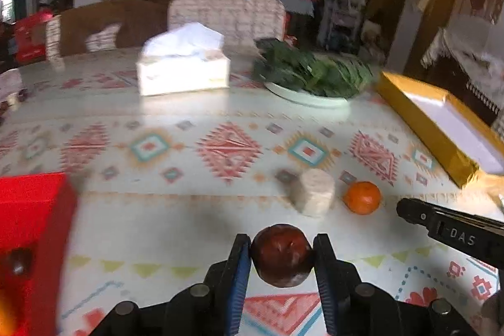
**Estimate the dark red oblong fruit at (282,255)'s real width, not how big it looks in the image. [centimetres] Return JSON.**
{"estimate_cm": 2.6}

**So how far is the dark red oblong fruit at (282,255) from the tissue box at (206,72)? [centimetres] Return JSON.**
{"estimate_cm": 32.7}

